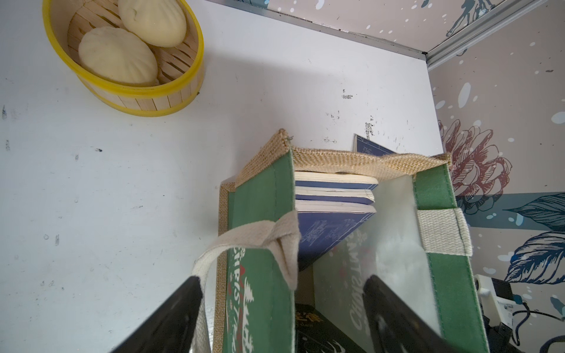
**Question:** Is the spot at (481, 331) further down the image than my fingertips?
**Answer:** Yes.

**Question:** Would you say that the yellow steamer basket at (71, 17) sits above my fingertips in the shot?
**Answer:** Yes.

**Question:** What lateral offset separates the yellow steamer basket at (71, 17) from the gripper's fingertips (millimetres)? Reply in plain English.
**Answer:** Seen from the wrist camera, the yellow steamer basket at (71, 17) is offset from the fingertips by 264 millimetres left.

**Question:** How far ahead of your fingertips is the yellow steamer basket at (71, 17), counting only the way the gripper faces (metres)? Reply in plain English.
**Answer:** Along the gripper's pointing direction, the yellow steamer basket at (71, 17) lies ahead of the fingertips by 0.243 metres.

